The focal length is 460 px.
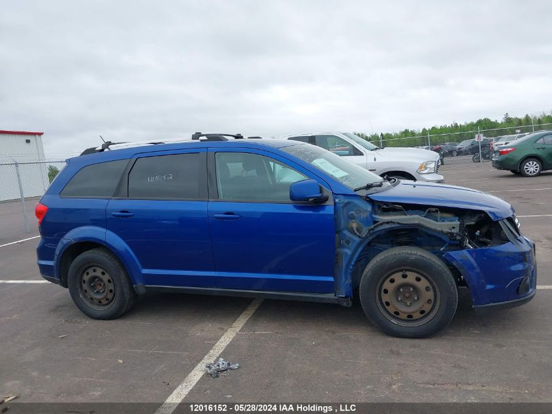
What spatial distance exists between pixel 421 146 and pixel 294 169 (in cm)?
2967

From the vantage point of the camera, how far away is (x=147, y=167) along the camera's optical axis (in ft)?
16.0

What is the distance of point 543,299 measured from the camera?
4738 mm

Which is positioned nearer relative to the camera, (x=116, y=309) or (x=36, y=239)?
(x=116, y=309)

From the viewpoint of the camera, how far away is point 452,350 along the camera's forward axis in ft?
12.4

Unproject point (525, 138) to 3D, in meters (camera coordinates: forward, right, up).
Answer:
(16.16, 8.71, 2.39)

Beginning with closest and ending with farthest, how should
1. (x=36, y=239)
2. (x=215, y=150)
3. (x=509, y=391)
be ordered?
(x=509, y=391) → (x=215, y=150) → (x=36, y=239)

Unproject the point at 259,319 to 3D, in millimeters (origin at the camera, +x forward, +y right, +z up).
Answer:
(4730, -167, -1148)

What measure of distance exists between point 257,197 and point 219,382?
5.52ft

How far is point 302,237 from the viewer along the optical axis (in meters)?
4.14

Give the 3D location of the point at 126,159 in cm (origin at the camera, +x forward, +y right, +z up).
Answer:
(498, -161, 51)

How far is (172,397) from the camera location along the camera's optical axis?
3.35 m

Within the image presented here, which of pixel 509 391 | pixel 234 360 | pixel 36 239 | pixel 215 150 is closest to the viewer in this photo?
pixel 509 391

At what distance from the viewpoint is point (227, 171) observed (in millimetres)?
4578

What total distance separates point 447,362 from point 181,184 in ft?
9.55

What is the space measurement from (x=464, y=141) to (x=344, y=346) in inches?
1327

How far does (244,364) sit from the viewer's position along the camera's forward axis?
149 inches

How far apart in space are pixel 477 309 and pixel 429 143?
96.5 ft

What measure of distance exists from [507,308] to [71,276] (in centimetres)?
430

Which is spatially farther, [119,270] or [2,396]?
[119,270]

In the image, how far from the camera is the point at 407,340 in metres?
4.04

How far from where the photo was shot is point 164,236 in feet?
15.1

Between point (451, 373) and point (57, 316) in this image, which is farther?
point (57, 316)
